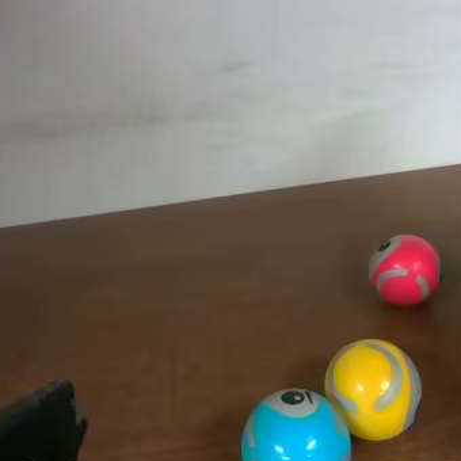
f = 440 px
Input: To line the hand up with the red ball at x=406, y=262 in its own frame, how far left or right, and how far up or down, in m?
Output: right 0.088 m, down 0.094 m
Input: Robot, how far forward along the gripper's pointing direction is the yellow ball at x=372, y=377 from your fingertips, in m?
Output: 0.120 m
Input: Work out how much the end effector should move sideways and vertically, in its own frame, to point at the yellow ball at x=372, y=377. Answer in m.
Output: right 0.044 m, down 0.105 m
